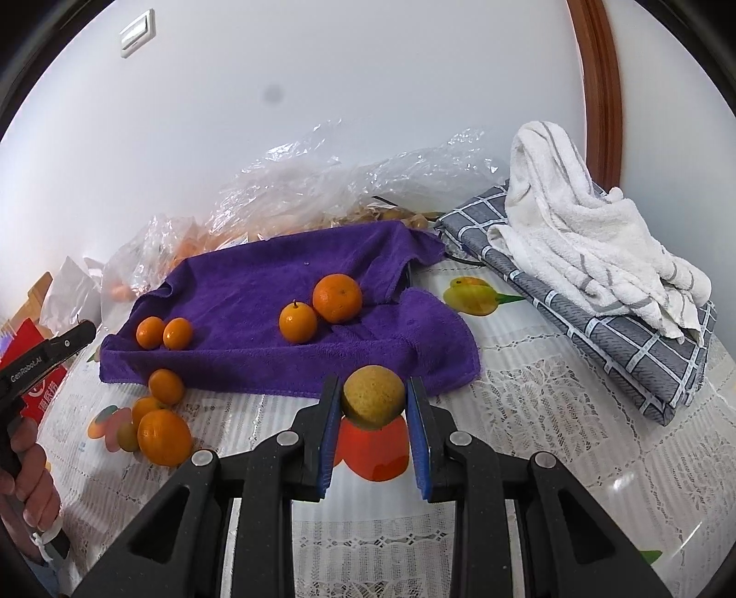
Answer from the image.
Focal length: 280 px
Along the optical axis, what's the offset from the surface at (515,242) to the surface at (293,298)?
About 0.055 m
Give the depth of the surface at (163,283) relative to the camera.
About 0.311 m
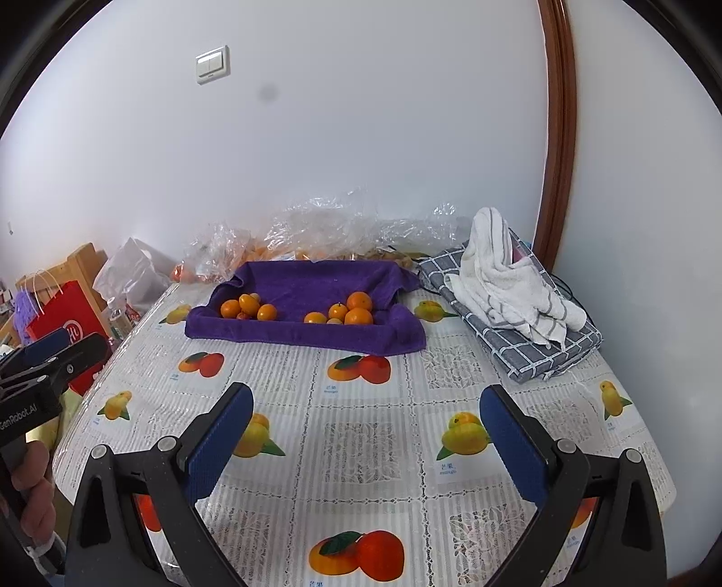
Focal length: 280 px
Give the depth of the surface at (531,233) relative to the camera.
About 0.632 m
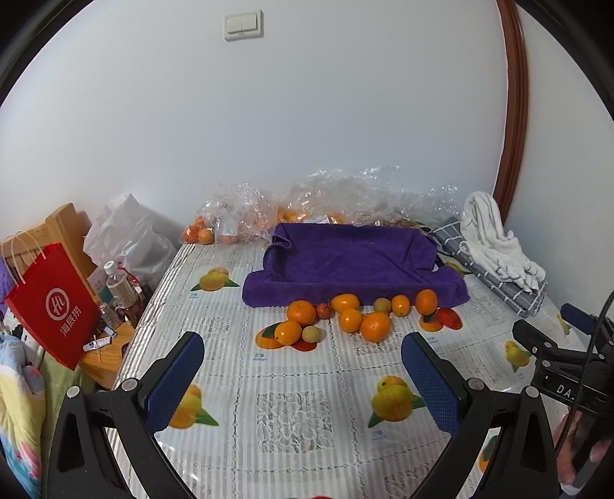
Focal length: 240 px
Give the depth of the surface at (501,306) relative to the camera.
About 0.344 m
